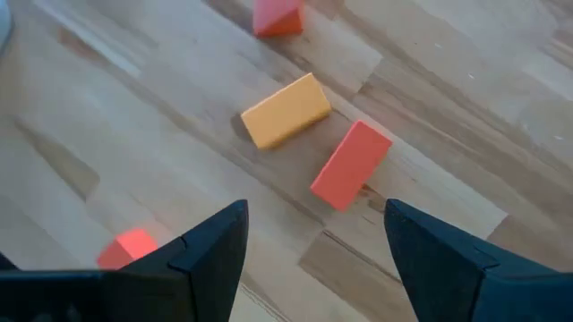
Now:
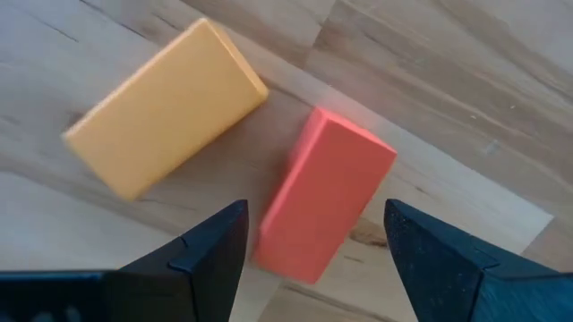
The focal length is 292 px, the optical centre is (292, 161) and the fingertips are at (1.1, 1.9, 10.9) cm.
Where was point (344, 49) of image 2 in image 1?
[374, 96]
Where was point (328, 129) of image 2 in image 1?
[358, 125]
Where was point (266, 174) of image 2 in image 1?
[323, 157]
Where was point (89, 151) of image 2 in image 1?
[249, 122]
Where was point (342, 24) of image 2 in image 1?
[374, 84]
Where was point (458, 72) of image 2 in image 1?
[438, 113]
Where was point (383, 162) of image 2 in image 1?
[384, 145]
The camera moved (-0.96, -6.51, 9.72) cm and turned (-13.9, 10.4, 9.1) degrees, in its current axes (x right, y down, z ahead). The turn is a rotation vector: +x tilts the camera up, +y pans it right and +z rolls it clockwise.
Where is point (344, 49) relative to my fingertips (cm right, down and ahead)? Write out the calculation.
Same point in image 1: (374, 96)
Lens distortion: small
With the camera's turn undone = (374, 96) rotated by (13.9, -10.4, -9.1) degrees = (306, 10)
Shift in y = 10 - 49 = -39 px
Pixels from centre = 10 - 161 = -151 px
Depth = (focal length * move down - pixels from centre * move ahead) / shift = (292 * (-6.51) - (-151) * 9.72) / (-39) = (-1900.92 - (-1467.72)) / (-39) = -433.2 / (-39) = 11.1 cm
Right of the camera = (x - centre x) * depth / focal length = (344 - 292) * 11.1 / 292 = 2.0 cm
Down from the camera = (y - centre y) * depth / focal length = (49 - 161) * 11.1 / 292 = -4.3 cm
Offset = (right, down, depth) - fingertips = (2.0, -4.3, 11.1) - (1.1, 1.9, 10.9) = (0.9, -6.2, 0.2) cm
Would closing now pinch that exact spot? no
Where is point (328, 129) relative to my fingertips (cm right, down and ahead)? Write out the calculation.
Same point in image 1: (358, 125)
Lens distortion: small
With the camera's turn undone = (358, 125) rotated by (13.9, -10.4, -9.1) degrees = (294, 45)
Shift in y = 45 - 129 = -84 px
Pixels from centre = 45 - 161 = -116 px
Depth = (focal length * move down - pixels from centre * move ahead) / shift = (292 * (-6.51) - (-116) * 9.72) / (-84) = (-1900.92 - (-1127.52)) / (-84) = -773.4 / (-84) = 9.2 cm
Right of the camera = (x - centre x) * depth / focal length = (328 - 292) * 9.2 / 292 = 1.1 cm
Down from the camera = (y - centre y) * depth / focal length = (129 - 161) * 9.2 / 292 = -1.0 cm
Offset = (right, down, depth) - fingertips = (1.1, -1.0, 9.2) - (1.1, 1.9, 10.9) = (0.0, -2.9, -1.7) cm
Would closing now pinch that exact spot? no
